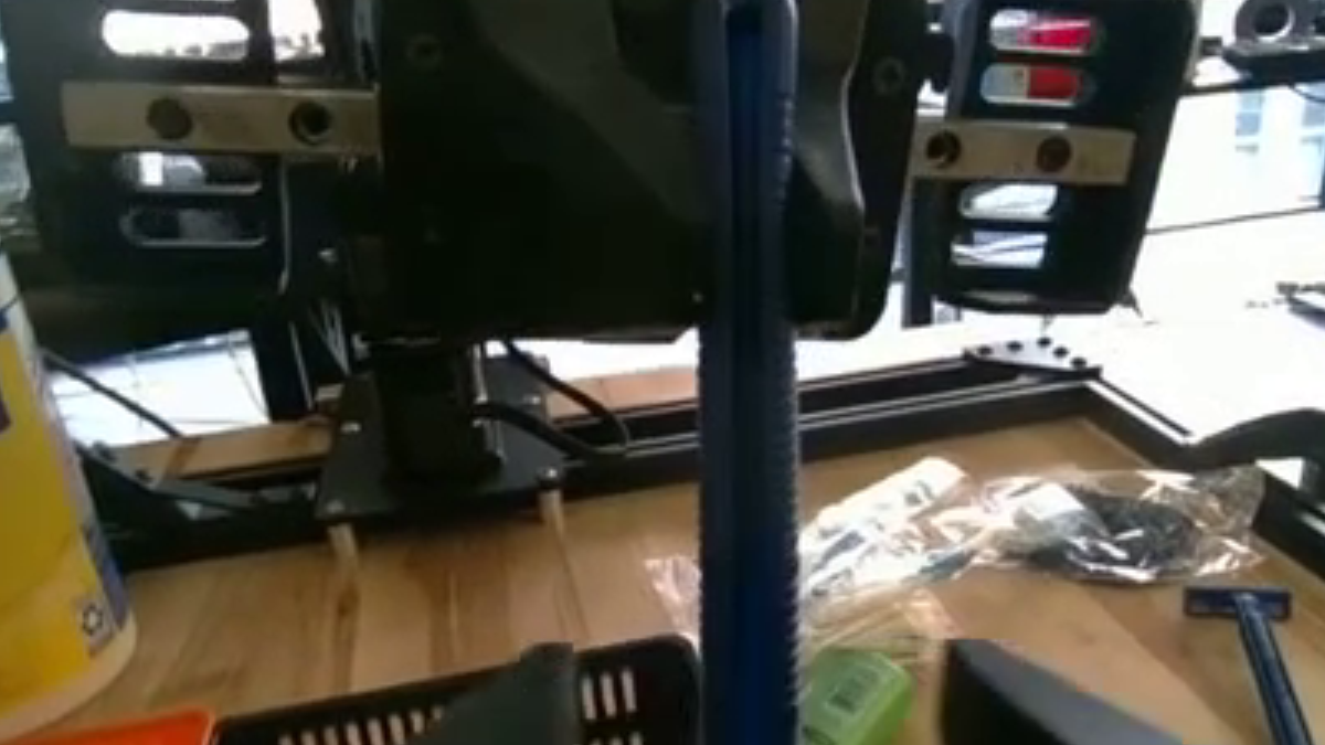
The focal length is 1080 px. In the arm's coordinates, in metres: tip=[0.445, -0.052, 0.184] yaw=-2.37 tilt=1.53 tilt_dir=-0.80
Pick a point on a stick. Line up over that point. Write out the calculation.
Stick: pixel (750, 395)
Spot straight below the gripper: (779, 675)
Gap right in the picture: about -0.001 m
Gap up in the picture: about 0.001 m
Picture right, in the arm's axes = (cos(yaw), sin(yaw)) = (cos(-2.37), sin(-2.37)) = (-0.717, -0.697)
Picture up, in the arm's axes = (-sin(yaw), cos(yaw)) = (0.697, -0.717)
Move = gap right * picture right + gap up * picture up = -0.001 * (-0.717, -0.697) + 0.001 * (0.697, -0.717) = (0.001, 0.000) m
Goal = tip + move = (0.445, -0.052) + (0.001, 0.000) = (0.446, -0.052) m
Length of the move = sqrt(0.001^2 + 0.000^2) = 0.001 m
Lined up before the move (within 0.02 m)? 0.001 < 0.02, so yes
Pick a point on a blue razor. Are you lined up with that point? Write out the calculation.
Blue razor: pixel (1276, 693)
Spot straight below the gripper: (779, 675)
Gap right in the picture: about 0.182 m
Gap up in the picture: about 0.220 m
Picture right, in the arm's axes = (cos(yaw), sin(yaw)) = (cos(-2.37), sin(-2.37)) = (-0.717, -0.697)
Picture up, in the arm's axes = (-sin(yaw), cos(yaw)) = (0.697, -0.717)
Move = gap right * picture right + gap up * picture up = 0.182 * (-0.717, -0.697) + 0.220 * (0.697, -0.717) = (0.023, -0.285) m
Goal = tip + move = (0.445, -0.052) + (0.023, -0.285) = (0.468, -0.337) m
Length of the move = sqrt(0.023^2 + (-0.285)^2) = 0.286 m
Lined up (within 0.02 m)? 0.286 >= 0.02, so no
